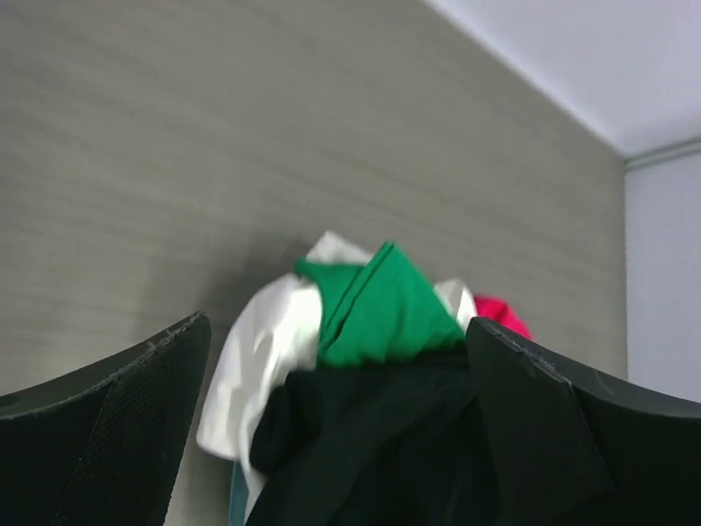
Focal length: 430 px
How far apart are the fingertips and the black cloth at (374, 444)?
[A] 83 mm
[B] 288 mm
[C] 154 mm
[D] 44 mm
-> C
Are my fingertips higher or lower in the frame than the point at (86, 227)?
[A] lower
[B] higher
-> A
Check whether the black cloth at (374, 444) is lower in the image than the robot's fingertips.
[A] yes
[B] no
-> A
